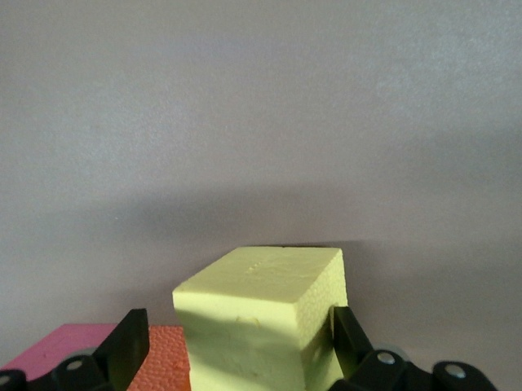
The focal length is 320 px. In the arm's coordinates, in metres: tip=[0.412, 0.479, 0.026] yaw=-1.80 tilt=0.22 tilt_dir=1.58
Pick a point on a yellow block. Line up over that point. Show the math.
Yellow block: pixel (265, 314)
Going straight down, the gripper lands at: (242, 311)
Error right in the picture ≈ 0.019 m
Error up in the picture ≈ 0.021 m
Picture right, in the arm's axes = (cos(yaw), sin(yaw)) = (cos(-1.80), sin(-1.80)) = (-0.227, -0.974)
Picture up, in the arm's axes = (-sin(yaw), cos(yaw)) = (0.974, -0.227)
Move = error right × picture right + error up × picture up = 0.019 × (-0.227, -0.974) + 0.021 × (0.974, -0.227) = (0.016, -0.023) m
Target = tip + move = (0.412, 0.479) + (0.016, -0.023) = (0.428, 0.456) m
Length of the move = √(0.016² + (-0.023)²) = 0.028 m
Lined up to begin with (within 0.02 m)? 0.028 ≥ 0.02, so no
